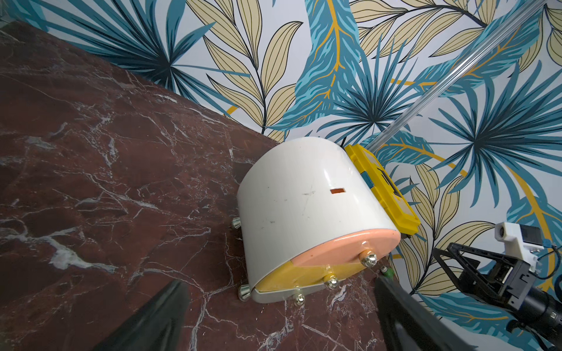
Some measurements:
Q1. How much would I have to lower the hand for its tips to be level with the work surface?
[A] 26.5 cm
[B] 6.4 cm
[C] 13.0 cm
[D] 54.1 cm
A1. [A] 26.5 cm

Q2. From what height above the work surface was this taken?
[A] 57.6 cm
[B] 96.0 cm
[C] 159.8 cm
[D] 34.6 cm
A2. [D] 34.6 cm

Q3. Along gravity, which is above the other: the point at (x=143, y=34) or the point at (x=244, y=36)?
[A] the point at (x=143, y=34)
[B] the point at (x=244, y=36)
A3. [B] the point at (x=244, y=36)

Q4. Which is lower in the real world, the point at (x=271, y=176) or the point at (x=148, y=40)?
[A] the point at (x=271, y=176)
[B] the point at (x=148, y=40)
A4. [B] the point at (x=148, y=40)

